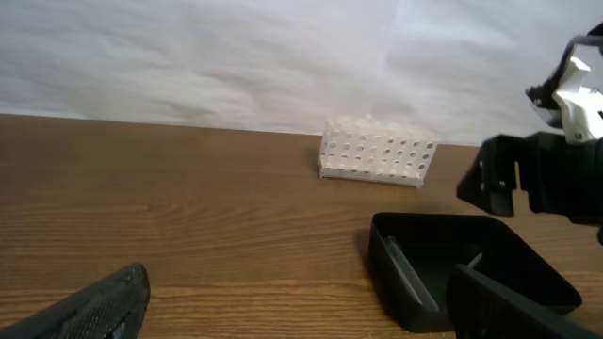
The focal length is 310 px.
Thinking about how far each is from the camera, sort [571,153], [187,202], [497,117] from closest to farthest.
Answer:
[571,153], [187,202], [497,117]

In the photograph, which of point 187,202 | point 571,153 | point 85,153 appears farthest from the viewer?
point 85,153

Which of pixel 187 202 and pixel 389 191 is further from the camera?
pixel 389 191

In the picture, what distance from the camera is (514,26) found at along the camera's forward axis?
1.965ft

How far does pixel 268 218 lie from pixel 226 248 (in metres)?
0.07

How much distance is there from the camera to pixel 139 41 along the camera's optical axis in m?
0.53

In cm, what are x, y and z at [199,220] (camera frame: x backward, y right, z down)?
(-38.1, -11.9, 6.3)

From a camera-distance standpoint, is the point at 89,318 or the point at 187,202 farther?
the point at 187,202

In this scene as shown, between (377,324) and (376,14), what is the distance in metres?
0.51

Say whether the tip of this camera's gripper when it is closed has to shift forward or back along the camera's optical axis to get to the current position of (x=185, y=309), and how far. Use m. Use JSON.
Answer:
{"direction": "forward", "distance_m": 0.179}

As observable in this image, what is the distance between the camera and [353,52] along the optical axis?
1.916 feet

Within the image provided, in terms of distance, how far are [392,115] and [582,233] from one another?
0.37 m

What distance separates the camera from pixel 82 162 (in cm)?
45.7

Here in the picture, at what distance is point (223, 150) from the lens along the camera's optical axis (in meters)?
0.55

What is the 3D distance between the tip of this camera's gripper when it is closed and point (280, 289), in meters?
0.23

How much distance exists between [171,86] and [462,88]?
599 mm

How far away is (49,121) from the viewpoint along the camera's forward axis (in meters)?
0.56

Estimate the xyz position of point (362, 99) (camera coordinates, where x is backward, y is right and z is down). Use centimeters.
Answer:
(-63.4, 14.0, -14.8)

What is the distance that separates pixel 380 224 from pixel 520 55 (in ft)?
1.80

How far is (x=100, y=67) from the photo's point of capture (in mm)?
541

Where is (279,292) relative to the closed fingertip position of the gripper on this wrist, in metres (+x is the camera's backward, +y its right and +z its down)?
(-0.209, -0.016, 0.086)

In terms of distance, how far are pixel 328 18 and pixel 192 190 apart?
38.4 centimetres

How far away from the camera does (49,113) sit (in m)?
0.57

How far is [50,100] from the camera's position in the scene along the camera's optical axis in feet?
1.84

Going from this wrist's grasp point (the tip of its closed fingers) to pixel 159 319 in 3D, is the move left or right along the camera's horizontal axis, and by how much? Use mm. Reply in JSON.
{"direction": "left", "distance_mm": 118}

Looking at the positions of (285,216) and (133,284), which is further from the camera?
(285,216)

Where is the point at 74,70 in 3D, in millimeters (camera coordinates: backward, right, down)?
(-539, -392, -179)
